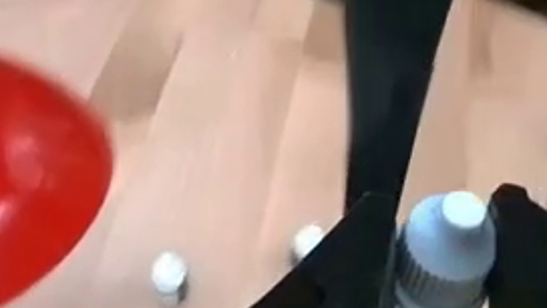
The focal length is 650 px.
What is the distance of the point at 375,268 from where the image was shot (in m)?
0.076

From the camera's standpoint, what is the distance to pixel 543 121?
51.3cm

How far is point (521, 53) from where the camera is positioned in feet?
1.823

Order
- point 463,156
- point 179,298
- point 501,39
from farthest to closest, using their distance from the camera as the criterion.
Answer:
point 501,39 > point 463,156 > point 179,298

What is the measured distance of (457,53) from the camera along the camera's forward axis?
21.66 inches

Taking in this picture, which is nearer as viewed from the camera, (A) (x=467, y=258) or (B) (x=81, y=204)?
(A) (x=467, y=258)

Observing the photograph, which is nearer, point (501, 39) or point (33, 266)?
point (33, 266)

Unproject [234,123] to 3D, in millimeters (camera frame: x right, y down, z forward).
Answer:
(-27, -23, 496)

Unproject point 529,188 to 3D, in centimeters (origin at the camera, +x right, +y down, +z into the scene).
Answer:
(19.7, 2.7, 47.8)

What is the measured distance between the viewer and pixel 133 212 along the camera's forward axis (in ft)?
1.485

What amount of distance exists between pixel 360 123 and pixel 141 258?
33.7cm

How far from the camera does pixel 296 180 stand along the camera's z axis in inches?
18.59

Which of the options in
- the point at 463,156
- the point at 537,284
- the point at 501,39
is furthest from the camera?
the point at 501,39

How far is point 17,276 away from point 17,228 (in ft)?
0.057

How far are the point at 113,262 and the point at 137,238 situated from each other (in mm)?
21

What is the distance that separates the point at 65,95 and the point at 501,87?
14.72 inches

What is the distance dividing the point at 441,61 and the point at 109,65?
268 mm

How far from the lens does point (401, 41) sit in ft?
0.384

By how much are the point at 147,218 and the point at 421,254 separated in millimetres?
371

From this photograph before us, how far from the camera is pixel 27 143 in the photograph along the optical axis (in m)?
0.256

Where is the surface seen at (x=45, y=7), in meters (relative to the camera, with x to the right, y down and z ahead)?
(-0.178, -0.118, 0.546)

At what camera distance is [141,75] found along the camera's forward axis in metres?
0.514

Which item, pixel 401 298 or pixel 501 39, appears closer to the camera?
pixel 401 298
